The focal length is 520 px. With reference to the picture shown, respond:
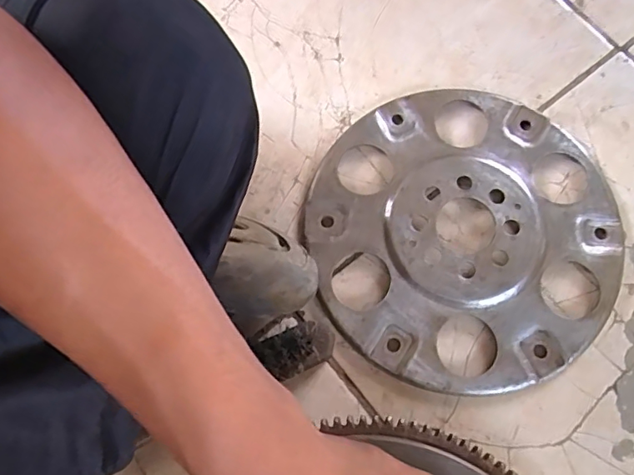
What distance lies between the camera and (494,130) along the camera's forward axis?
0.456 metres

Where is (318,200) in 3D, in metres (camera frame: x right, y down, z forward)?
(0.002, -0.032, 0.449)

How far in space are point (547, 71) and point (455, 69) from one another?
0.289 ft

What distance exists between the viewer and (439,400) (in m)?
0.400

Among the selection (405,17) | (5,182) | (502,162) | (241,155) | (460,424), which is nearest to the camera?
(5,182)

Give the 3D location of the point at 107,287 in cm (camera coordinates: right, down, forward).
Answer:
(-8.6, 2.0, 22.0)

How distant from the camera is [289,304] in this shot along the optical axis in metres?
0.354

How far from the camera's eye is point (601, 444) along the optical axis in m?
0.380

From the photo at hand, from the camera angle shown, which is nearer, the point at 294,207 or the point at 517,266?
the point at 517,266

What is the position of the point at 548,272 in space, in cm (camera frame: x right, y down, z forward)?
(19.2, 2.9, 41.6)

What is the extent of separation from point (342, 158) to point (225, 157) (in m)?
0.191

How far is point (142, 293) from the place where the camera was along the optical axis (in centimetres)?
22.4

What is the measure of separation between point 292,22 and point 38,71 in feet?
1.056

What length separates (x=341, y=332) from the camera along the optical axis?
41.6cm

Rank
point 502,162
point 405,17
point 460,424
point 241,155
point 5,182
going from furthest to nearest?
point 405,17 → point 502,162 → point 460,424 → point 241,155 → point 5,182

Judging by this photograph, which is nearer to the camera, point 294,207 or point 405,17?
point 294,207

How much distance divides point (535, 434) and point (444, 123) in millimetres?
271

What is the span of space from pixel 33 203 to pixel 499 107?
0.390 metres

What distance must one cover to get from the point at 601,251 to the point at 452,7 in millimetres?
282

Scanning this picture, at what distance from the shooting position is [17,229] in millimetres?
210

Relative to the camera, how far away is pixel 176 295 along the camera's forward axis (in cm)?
23.0

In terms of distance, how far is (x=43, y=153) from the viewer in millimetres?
213

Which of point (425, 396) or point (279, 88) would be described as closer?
point (425, 396)
